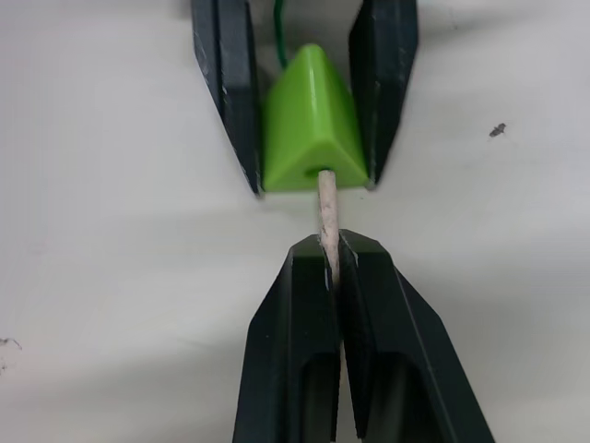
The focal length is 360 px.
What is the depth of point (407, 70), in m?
0.096
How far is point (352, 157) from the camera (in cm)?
10.0
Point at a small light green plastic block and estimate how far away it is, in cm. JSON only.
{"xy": [310, 129], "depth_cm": 9.5}
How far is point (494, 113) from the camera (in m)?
0.117
